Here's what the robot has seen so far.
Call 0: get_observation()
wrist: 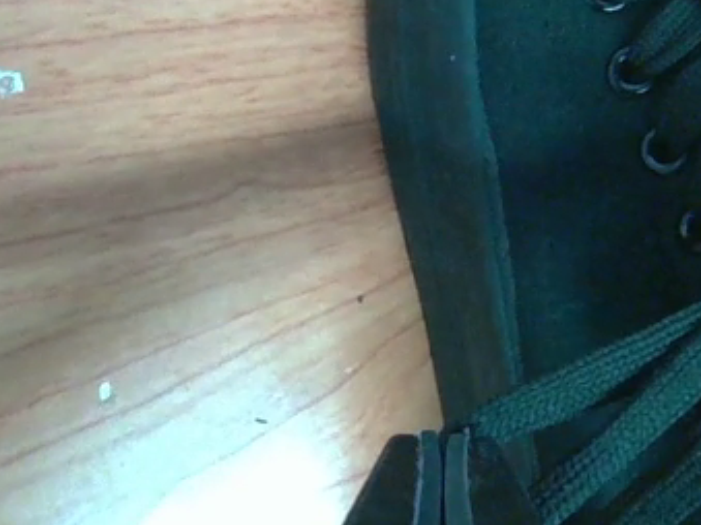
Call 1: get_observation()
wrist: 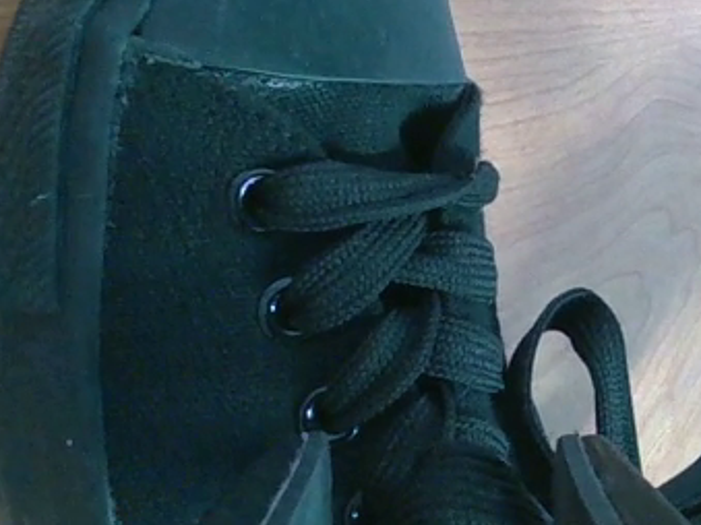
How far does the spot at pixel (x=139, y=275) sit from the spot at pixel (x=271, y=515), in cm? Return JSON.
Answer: {"value_cm": 4.4}
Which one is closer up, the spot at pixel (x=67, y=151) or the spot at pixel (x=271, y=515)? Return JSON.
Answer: {"value": "spot at pixel (x=271, y=515)"}
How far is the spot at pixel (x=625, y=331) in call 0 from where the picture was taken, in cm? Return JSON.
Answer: {"value_cm": 14.5}
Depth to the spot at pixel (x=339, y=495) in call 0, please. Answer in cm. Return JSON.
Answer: {"value_cm": 15.5}
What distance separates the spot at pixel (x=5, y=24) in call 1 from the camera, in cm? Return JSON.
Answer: {"value_cm": 13.0}
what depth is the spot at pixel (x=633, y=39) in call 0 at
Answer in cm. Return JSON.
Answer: {"value_cm": 14.5}
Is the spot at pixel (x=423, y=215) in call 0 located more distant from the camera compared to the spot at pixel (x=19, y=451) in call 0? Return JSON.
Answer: {"value": true}
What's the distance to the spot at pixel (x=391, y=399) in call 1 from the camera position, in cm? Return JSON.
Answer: {"value_cm": 11.9}
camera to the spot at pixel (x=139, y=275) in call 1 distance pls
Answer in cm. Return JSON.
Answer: {"value_cm": 11.0}
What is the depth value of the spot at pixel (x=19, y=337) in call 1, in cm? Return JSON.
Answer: {"value_cm": 11.2}
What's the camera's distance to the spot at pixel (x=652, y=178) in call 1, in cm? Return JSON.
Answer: {"value_cm": 31.3}
